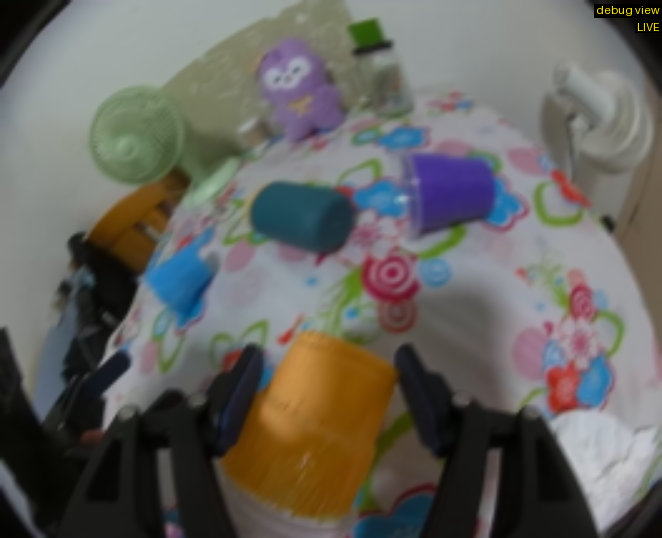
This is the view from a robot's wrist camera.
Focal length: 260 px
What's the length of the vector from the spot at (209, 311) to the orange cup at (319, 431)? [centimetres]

24.1 centimeters

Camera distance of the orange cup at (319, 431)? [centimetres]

7.7 centimeters

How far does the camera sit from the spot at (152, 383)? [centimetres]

25.3 centimeters

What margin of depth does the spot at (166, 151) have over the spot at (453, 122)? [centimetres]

5.7 centimeters

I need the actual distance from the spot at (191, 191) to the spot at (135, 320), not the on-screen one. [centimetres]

30.3 centimeters

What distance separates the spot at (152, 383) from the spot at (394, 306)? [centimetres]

30.7 centimeters

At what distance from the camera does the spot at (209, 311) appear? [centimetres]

27.4 centimeters

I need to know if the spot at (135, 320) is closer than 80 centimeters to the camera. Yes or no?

yes

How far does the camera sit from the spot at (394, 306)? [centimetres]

18.8 centimeters

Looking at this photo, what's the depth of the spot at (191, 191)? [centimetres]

48.3 centimeters

